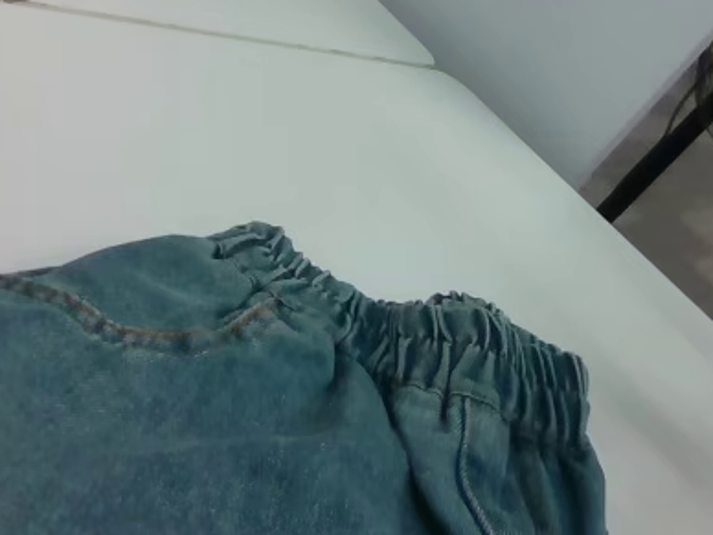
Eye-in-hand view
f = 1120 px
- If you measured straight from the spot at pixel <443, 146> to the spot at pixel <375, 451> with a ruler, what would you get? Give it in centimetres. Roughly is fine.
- 42 cm
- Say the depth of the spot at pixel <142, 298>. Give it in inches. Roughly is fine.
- Somewhere near 14 in.
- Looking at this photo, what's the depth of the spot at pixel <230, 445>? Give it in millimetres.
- Looks like 333 mm.
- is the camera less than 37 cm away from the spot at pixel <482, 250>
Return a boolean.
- False
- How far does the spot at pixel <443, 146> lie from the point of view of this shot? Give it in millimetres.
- Looks like 769 mm.
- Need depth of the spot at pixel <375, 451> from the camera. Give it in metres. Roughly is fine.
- 0.37 m from the camera.
